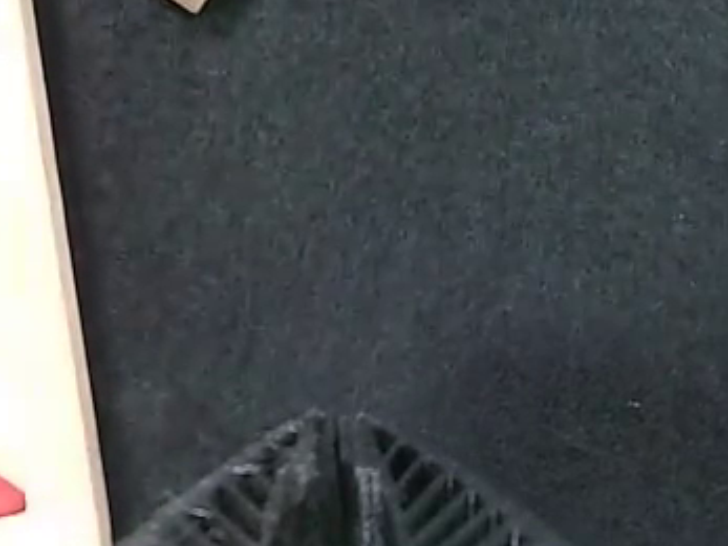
the point at (200, 72) camera depth: 0.17 metres.
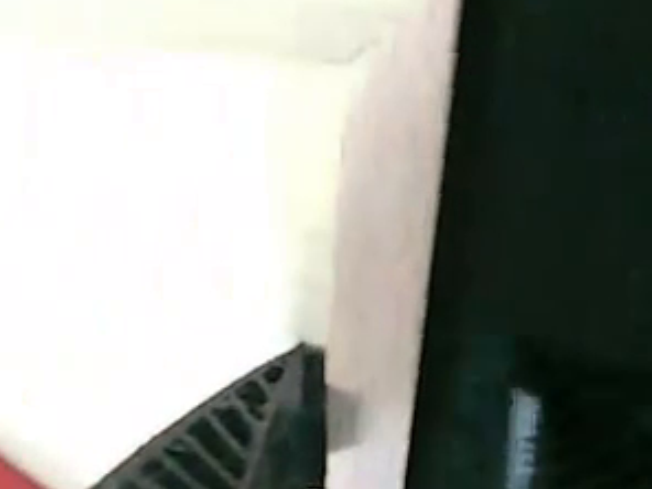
the point at (188, 164) camera depth: 0.11 metres.
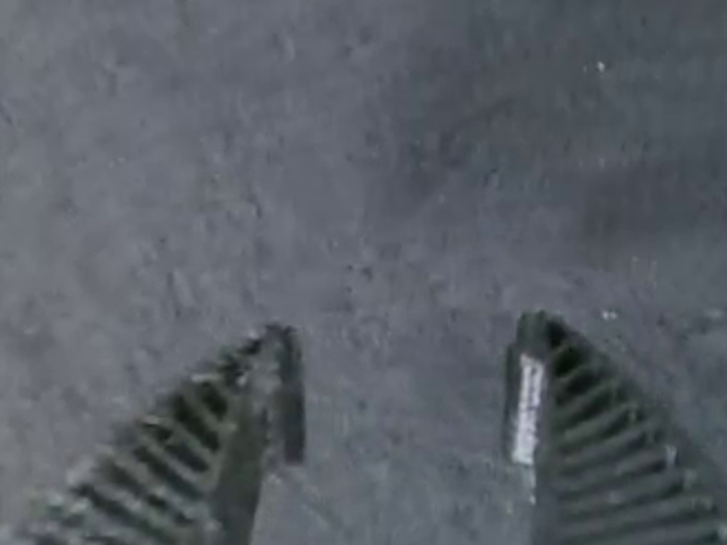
the point at (530, 269) camera depth: 0.14 metres.
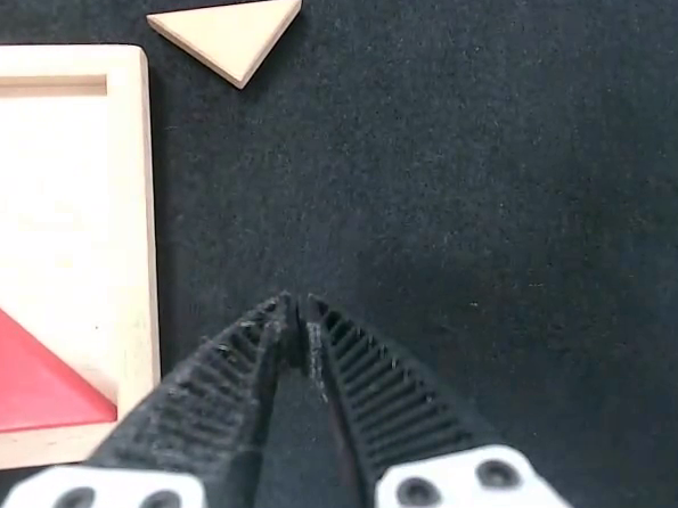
the point at (308, 326) camera depth: 0.12 metres.
